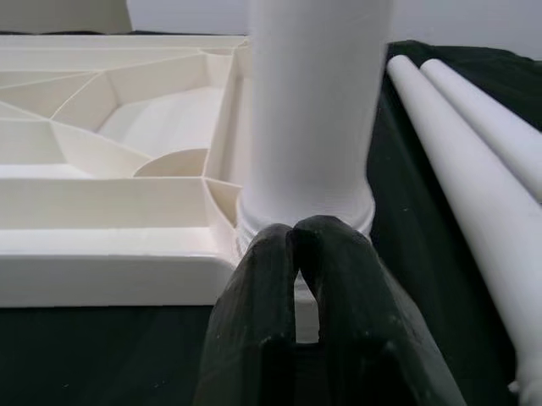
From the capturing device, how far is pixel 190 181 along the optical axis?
15.5 cm

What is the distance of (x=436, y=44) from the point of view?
0.499 metres

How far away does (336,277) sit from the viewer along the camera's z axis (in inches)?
2.64

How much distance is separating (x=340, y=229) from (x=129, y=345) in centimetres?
11.1

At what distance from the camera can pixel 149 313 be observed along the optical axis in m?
0.155

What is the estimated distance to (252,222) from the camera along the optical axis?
0.391ft

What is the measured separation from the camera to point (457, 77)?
314mm

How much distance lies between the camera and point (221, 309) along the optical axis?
0.069 meters

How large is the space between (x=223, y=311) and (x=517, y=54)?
58.2 cm

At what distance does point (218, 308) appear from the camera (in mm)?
72

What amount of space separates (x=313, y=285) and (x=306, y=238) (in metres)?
0.011

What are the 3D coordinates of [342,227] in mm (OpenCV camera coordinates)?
(17, 7, 81)

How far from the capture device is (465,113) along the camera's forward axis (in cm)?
26.8

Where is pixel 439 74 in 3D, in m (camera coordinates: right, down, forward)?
(0.162, -0.119, 0.329)

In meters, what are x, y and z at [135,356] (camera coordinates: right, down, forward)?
(-0.055, 0.064, 0.137)
